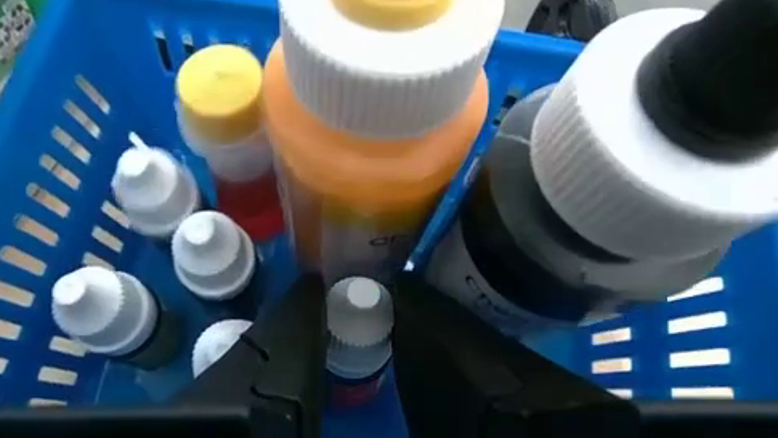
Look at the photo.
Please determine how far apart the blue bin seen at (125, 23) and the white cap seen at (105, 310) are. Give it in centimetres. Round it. roughly 7 centimetres
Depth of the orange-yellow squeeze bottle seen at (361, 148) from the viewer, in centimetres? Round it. roughly 7 centimetres
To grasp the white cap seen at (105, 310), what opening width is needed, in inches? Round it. roughly 1 inch
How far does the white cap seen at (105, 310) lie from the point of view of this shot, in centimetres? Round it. roughly 11 centimetres
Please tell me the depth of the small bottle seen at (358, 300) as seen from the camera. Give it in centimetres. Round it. roughly 9 centimetres
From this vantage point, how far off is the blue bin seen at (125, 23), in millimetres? roughly 134 millimetres
